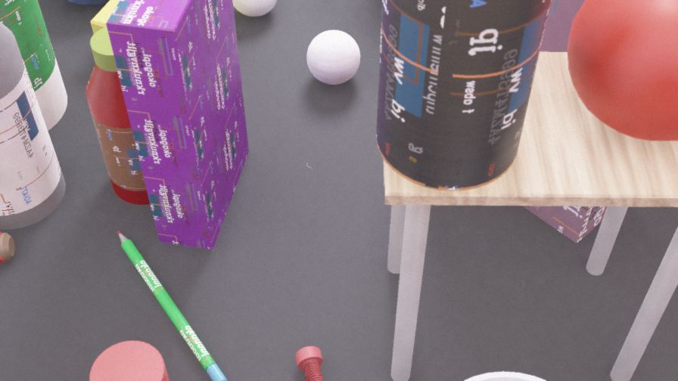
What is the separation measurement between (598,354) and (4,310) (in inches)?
14.80

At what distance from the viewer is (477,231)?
23.60 inches

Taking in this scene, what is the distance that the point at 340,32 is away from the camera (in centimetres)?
68.2

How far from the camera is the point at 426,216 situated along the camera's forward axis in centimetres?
40.7

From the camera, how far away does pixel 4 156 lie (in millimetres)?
552

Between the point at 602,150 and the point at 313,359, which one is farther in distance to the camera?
the point at 313,359

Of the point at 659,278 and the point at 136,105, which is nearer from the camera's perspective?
the point at 659,278

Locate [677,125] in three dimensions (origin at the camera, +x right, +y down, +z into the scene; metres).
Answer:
(0.146, -0.028, 0.373)

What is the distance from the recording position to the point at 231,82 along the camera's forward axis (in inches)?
22.55

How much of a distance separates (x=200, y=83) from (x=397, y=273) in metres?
0.182

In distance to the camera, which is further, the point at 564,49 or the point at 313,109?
the point at 313,109

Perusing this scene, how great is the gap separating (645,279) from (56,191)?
1.333 feet

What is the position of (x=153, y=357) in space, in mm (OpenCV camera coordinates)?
(-103, 93, 484)

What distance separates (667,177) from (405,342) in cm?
17.2

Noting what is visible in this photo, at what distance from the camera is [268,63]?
2.360 feet

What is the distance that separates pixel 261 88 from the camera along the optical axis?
2.290 ft

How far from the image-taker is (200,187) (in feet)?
1.773

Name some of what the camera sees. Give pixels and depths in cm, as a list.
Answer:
- box [183,109]: 49.2 cm
- ball [333,57]: 67.0 cm
- pen [172,311]: 54.7 cm
